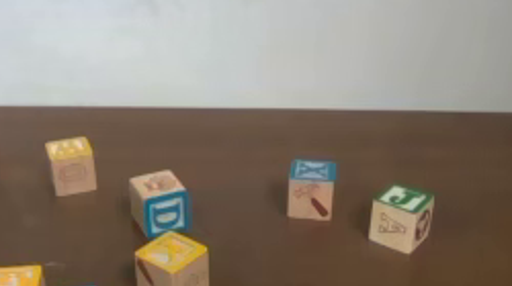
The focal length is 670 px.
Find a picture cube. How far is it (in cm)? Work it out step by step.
Location: (406, 207)
Endpoints: (394, 247), (409, 188)
Apparent size = √((409 - 394)² + (247 - 188)²) = 61 px
Actual size ≈ 4.0 cm
Distance = focal length × actual size / apparent size = 670 × 4.0 / 61 = 43.9 cm
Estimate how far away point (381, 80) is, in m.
0.617
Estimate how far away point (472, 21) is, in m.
0.589
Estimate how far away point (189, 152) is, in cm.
54.9
